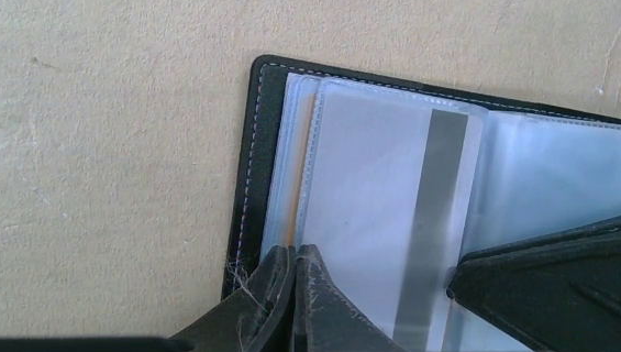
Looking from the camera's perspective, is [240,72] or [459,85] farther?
[459,85]

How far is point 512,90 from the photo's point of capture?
0.604ft

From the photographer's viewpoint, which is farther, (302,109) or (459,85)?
(459,85)

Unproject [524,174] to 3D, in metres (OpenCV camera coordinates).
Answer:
(0.073, -0.001, 0.159)

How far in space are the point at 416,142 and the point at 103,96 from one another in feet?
0.324

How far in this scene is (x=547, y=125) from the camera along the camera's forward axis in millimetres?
158

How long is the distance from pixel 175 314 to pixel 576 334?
0.122 metres

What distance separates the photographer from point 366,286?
0.520ft

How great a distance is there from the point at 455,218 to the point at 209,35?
0.332ft

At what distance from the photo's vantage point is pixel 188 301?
0.503ft

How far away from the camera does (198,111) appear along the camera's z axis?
0.151 metres

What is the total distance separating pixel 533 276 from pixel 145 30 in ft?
0.458

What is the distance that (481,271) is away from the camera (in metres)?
0.147

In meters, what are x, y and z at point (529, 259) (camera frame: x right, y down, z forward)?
(0.066, 0.025, 0.140)

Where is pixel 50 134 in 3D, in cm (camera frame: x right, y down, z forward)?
(-7.6, -1.2, 13.9)

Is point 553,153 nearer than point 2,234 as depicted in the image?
No

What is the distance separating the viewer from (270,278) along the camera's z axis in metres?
0.109

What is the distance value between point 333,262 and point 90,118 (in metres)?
0.088

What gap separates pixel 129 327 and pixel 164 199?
0.136 ft

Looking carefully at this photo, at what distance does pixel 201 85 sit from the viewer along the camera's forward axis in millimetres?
151

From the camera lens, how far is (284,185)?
0.504 ft
